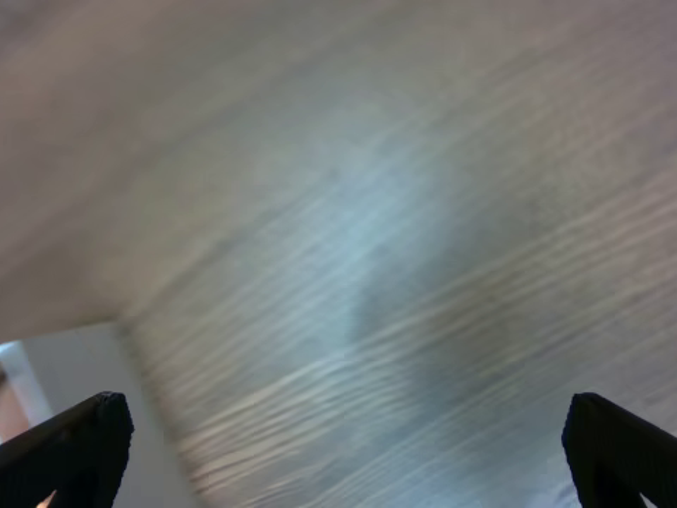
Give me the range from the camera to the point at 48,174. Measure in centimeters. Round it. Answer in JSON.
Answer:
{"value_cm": 39}
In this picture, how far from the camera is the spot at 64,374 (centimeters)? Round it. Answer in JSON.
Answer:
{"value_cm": 31}
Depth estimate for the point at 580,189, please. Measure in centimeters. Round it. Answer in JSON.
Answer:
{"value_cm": 32}
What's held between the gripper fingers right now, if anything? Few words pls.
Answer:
nothing, gripper is empty
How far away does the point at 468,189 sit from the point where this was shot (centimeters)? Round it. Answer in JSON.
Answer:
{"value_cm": 34}
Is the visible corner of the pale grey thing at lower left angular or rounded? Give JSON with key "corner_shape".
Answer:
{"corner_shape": "angular"}
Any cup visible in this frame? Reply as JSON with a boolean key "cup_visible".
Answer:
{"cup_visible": false}
